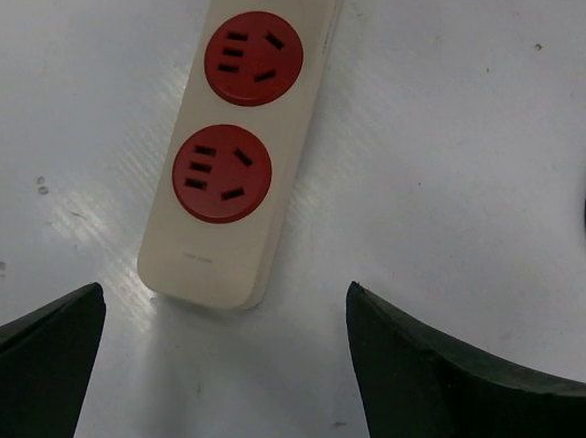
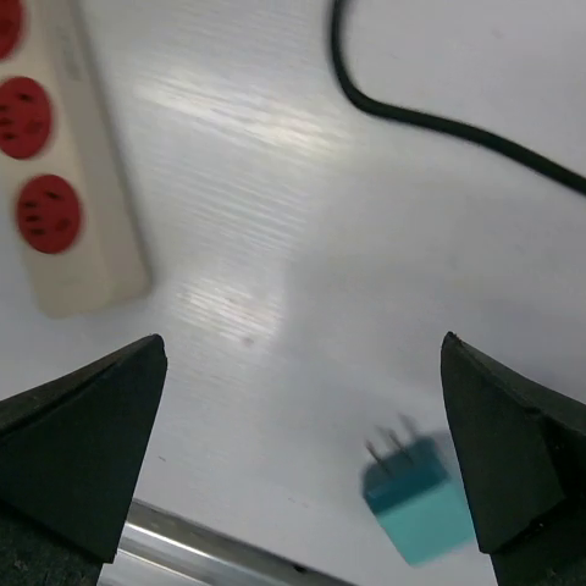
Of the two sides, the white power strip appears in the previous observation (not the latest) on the left.
